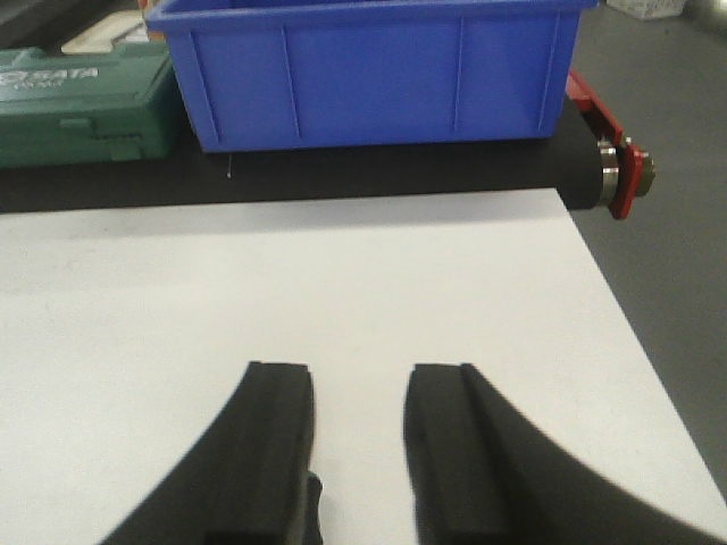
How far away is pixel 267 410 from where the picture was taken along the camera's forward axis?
3.63 inches

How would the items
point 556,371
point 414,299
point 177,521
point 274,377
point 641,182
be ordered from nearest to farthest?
1. point 177,521
2. point 274,377
3. point 556,371
4. point 414,299
5. point 641,182

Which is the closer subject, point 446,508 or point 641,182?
point 446,508

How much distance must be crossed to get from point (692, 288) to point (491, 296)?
4.354 feet

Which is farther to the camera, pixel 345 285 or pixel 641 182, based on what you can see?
pixel 641 182

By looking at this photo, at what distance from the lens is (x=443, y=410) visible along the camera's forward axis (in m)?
0.10

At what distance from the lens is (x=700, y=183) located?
200.5cm

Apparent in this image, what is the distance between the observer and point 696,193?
6.412 feet

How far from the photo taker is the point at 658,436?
406 millimetres

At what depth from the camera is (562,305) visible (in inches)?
20.28

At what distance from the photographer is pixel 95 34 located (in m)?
1.12

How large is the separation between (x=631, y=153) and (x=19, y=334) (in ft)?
2.23

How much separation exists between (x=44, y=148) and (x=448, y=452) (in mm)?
736

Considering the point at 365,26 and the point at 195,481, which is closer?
the point at 195,481

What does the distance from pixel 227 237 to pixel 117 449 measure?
0.875ft

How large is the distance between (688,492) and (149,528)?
407 millimetres

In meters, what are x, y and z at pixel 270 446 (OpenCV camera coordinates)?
(-0.014, 0.029, 0.084)

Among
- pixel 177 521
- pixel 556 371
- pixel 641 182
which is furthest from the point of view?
pixel 641 182

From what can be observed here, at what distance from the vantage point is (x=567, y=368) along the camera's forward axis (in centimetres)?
45.8

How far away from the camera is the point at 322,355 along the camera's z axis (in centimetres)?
48.5

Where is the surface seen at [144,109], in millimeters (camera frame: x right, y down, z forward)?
(-255, -170, 664)

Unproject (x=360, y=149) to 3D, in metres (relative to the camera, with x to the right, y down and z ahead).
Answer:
(-0.002, -0.131, 0.701)

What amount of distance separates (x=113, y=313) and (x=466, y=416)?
20.37 inches
